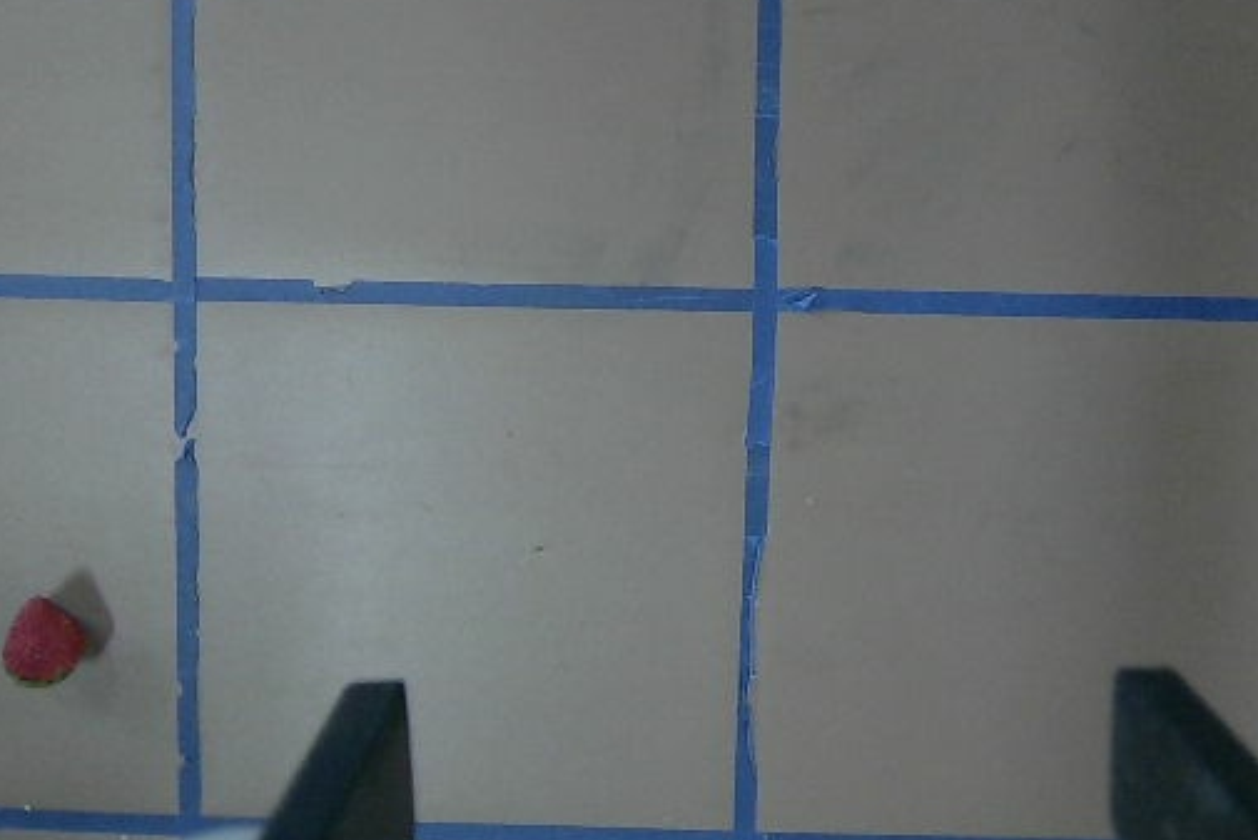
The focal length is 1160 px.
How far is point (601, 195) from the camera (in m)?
0.47
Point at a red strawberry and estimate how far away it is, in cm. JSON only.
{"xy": [46, 644], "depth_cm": 47.1}
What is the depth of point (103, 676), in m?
0.50
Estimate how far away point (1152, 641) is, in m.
0.49
